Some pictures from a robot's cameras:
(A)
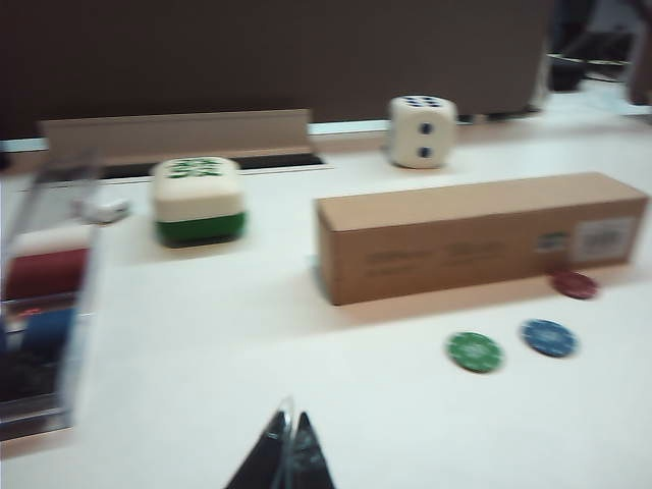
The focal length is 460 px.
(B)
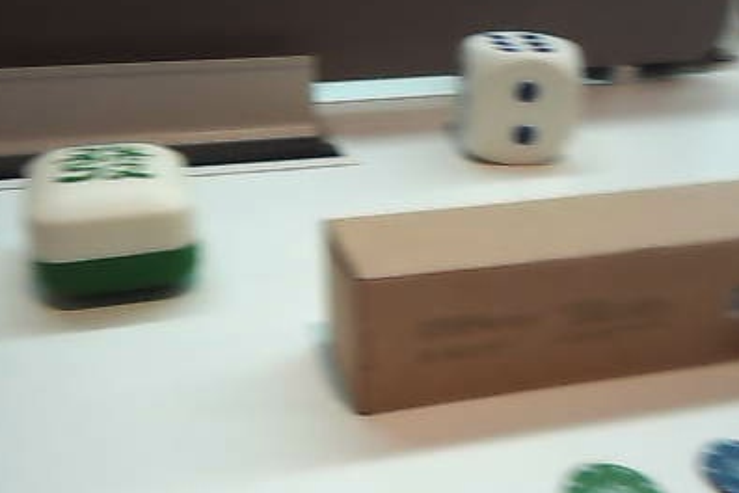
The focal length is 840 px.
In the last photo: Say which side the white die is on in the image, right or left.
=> right
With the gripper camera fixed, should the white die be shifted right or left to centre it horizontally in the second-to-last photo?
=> left
